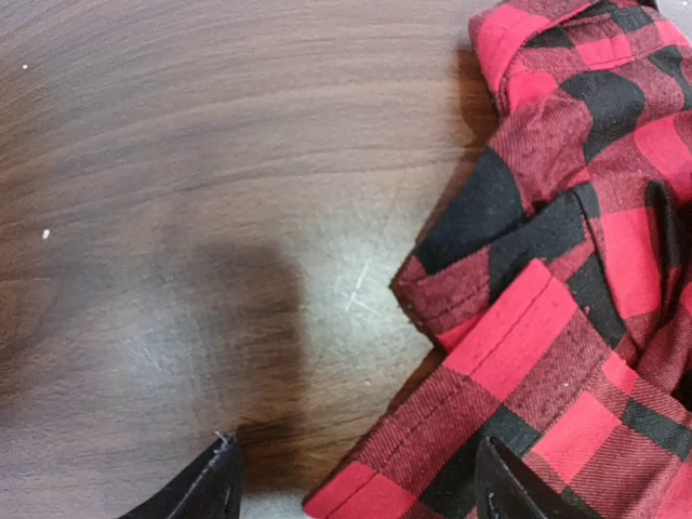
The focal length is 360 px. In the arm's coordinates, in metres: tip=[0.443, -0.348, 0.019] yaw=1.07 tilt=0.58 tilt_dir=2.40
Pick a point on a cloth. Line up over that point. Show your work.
Cloth: at (548, 280)
Spot straight below the gripper: (358, 459)
Offset right in the picture ≈ 0.051 m
Offset up in the picture ≈ 0.050 m
Picture right, in the arm's axes = (cos(yaw), sin(yaw)) = (cos(1.07), sin(1.07)) = (0.480, 0.877)
Picture up, in the arm's axes = (-sin(yaw), cos(yaw)) = (-0.877, 0.480)
Move = offset right · picture right + offset up · picture up = 0.051 · (0.480, 0.877) + 0.050 · (-0.877, 0.480) = (-0.019, 0.069) m
New position = tip + move = (0.443, -0.348) + (-0.019, 0.069) = (0.424, -0.279) m
Distance to move = √((-0.019)² + 0.069²) = 0.072 m
Lined up to begin with (within 0.02 m)? 0.072 ≥ 0.02, so no
